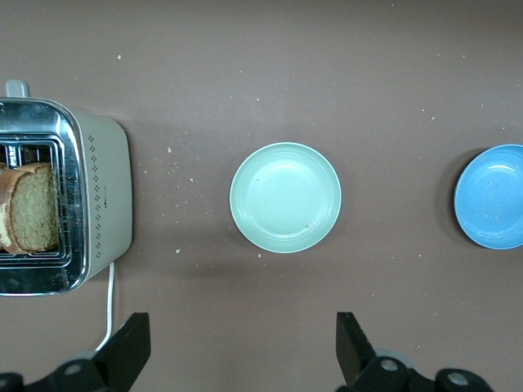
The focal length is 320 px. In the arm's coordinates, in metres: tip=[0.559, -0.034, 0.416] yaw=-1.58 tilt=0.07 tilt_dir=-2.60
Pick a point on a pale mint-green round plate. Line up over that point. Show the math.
Pale mint-green round plate: pixel (286, 189)
Going straight down, the gripper lands at: (250, 200)
Error right in the image ≈ 0.066 m
Error up in the image ≈ 0.018 m
Image right, in the arm's axes = (cos(yaw), sin(yaw)) = (cos(-1.58), sin(-1.58)) = (-0.009, -1.000)
Image up, in the arm's axes = (-sin(yaw), cos(yaw)) = (1.000, -0.009)
Move = error right * image right + error up * image up = 0.066 * (-0.009, -1.000) + 0.018 * (1.000, -0.009) = (0.017, -0.066) m
Target = tip + move = (0.559, -0.034) + (0.017, -0.066) = (0.576, -0.100) m
Length of the move = sqrt(0.017^2 + (-0.066)^2) = 0.068 m
Already lined up (within 0.02 m)? 0.068 >= 0.02, so no
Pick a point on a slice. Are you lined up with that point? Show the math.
Slice: pixel (28, 189)
Going straight down, the gripper lands at: (250, 200)
Error right in the image ≈ -0.253 m
Error up in the image ≈ 0.049 m
Image right, in the arm's axes = (cos(yaw), sin(yaw)) = (cos(-1.58), sin(-1.58)) = (-0.009, -1.000)
Image up, in the arm's axes = (-sin(yaw), cos(yaw)) = (1.000, -0.009)
Move = error right * image right + error up * image up = -0.253 * (-0.009, -1.000) + 0.049 * (1.000, -0.009) = (0.051, 0.253) m
Target = tip + move = (0.559, -0.034) + (0.051, 0.253) = (0.610, 0.219) m
Length of the move = sqrt(0.051^2 + 0.253^2) = 0.258 m
Lined up (within 0.02 m)? 0.258 >= 0.02, so no
